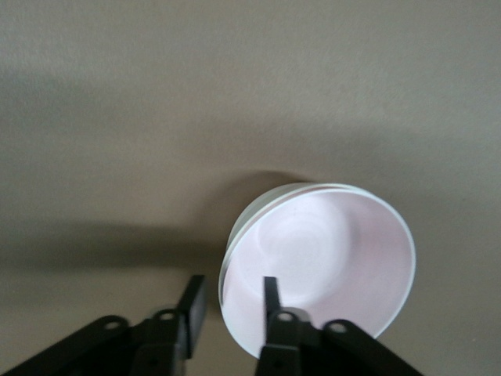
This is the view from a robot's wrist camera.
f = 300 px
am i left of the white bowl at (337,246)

yes

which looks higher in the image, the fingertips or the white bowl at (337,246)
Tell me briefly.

The white bowl at (337,246) is higher in the image.

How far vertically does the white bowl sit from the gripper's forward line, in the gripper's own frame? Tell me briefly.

Just 0.020 meters up.

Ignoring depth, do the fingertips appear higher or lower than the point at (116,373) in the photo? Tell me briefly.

In the photo, the fingertips appear higher than the point at (116,373).

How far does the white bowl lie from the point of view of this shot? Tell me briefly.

Somewhere near 0.211 meters.

